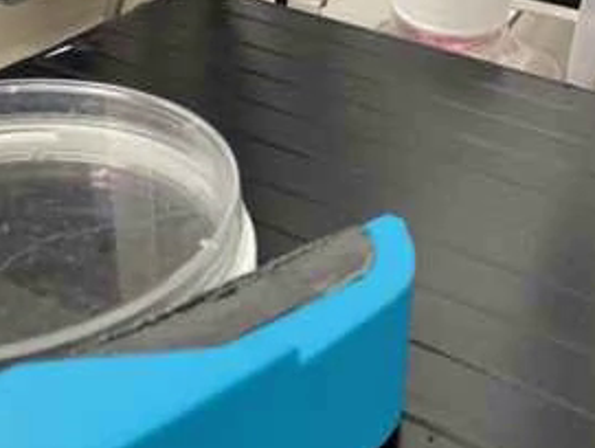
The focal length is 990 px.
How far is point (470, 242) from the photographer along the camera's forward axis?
0.18 meters

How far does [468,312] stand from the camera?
16.7cm

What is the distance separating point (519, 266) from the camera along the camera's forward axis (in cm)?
17.6

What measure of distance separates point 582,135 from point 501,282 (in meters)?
0.06

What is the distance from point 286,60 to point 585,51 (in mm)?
80

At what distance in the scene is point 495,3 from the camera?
249mm

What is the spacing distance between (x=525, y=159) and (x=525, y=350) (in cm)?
5.9

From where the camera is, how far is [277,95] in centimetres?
22.6

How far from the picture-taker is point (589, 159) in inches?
8.10

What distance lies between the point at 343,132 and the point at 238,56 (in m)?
0.04

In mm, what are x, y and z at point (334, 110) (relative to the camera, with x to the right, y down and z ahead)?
(8, -25, 222)

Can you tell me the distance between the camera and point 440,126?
0.22 meters

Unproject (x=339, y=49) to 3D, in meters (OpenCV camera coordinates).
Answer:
(0.010, -0.044, 0.246)

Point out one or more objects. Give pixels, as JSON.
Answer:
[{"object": "petri dish", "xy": [7, 229]}]

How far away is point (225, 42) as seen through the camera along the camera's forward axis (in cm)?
24.7
